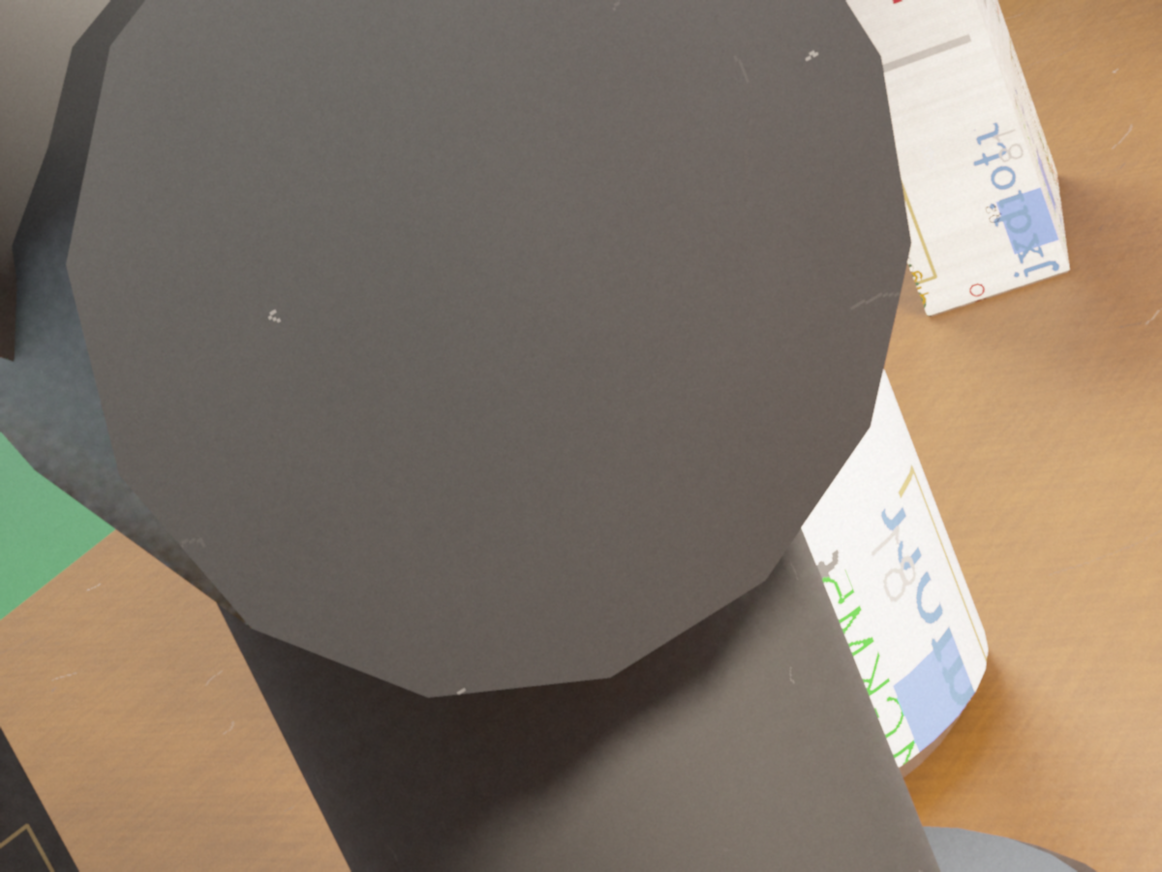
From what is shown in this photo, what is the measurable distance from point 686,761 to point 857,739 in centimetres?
2.6

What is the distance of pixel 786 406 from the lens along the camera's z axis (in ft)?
0.73

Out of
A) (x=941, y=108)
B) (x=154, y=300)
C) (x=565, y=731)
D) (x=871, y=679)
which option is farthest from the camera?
(x=941, y=108)

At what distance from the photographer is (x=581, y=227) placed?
212 mm

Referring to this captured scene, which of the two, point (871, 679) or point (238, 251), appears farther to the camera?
point (871, 679)

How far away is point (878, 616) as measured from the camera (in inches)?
15.36

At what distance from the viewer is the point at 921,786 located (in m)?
0.40

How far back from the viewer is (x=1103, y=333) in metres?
0.55

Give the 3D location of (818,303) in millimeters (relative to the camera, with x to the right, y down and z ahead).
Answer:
(23, -13, 224)

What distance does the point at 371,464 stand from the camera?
0.680 ft

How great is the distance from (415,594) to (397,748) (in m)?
0.03

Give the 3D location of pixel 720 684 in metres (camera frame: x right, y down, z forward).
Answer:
(0.014, 0.025, 0.241)

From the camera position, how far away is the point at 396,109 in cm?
20.3

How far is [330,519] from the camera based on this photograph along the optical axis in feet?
0.68

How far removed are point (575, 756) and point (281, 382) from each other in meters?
0.06

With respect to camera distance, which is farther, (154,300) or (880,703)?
(880,703)

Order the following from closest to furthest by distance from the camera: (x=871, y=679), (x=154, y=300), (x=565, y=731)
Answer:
(x=154, y=300) → (x=565, y=731) → (x=871, y=679)

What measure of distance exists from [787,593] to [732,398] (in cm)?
3.6

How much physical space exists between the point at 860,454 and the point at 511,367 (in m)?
0.18

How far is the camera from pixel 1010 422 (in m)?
0.53

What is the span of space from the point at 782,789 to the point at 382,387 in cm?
6.9

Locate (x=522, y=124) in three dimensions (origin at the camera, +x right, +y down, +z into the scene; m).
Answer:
(-0.005, -0.027, 0.209)
